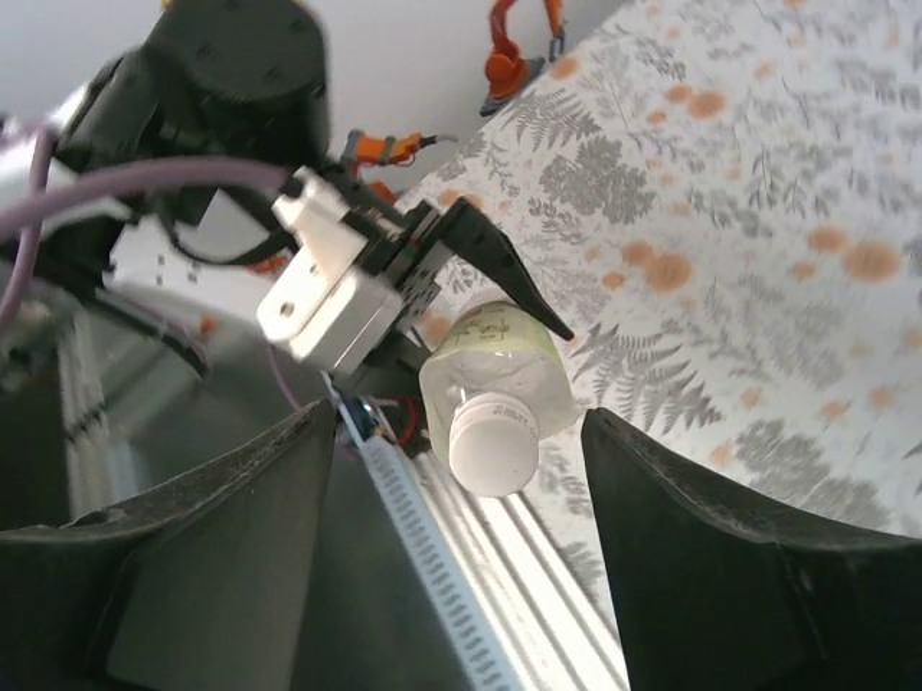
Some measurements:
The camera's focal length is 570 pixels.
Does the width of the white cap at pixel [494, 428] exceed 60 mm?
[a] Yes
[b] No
b
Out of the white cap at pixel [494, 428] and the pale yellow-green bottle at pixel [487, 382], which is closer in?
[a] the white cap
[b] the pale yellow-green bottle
a
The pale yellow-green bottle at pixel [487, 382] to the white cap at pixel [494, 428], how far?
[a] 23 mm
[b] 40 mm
b
